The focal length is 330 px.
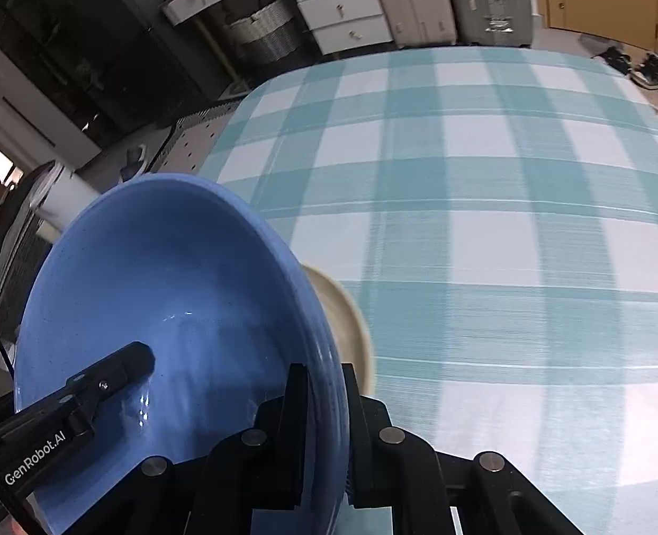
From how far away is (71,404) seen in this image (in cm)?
8.6

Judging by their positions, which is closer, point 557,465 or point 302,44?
point 557,465

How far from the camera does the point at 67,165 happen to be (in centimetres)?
227.2

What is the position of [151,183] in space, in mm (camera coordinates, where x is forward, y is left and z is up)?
(118, 73, 37)

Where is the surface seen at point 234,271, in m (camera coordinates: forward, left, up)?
(0.150, 0.045, -0.002)

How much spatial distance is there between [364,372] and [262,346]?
80 millimetres

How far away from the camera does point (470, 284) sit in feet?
0.787

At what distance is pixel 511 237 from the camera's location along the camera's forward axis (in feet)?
0.807

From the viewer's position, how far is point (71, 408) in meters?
0.086

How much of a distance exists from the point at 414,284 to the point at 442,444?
12.6 centimetres

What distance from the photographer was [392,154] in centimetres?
33.8

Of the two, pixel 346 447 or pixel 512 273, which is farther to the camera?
pixel 512 273

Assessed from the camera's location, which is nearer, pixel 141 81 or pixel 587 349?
pixel 587 349

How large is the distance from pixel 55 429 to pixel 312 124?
17.12 inches

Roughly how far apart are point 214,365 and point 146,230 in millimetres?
80

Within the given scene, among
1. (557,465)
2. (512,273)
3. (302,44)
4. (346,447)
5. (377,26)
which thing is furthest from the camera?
(302,44)

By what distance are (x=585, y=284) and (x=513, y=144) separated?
170 millimetres

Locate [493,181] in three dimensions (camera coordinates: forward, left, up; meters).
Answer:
(0.279, -0.159, 0.086)

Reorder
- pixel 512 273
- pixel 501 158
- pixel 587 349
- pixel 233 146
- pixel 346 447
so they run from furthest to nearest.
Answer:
pixel 233 146 → pixel 501 158 → pixel 512 273 → pixel 587 349 → pixel 346 447

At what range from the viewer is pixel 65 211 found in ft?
1.829

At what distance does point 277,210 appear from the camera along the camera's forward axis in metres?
0.354

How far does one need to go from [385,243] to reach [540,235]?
141mm

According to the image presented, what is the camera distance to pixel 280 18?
1.242 m
